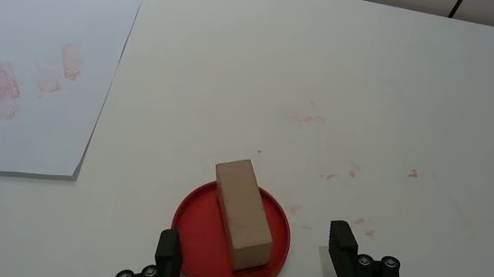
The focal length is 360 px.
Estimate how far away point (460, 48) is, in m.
0.332
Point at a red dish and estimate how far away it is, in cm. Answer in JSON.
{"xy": [194, 239], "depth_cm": 19.2}
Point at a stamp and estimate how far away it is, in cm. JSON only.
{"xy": [244, 215], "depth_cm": 17.0}
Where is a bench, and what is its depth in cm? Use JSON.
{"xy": [391, 90], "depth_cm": 28.7}
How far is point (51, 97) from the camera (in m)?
0.244
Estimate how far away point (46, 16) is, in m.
0.291
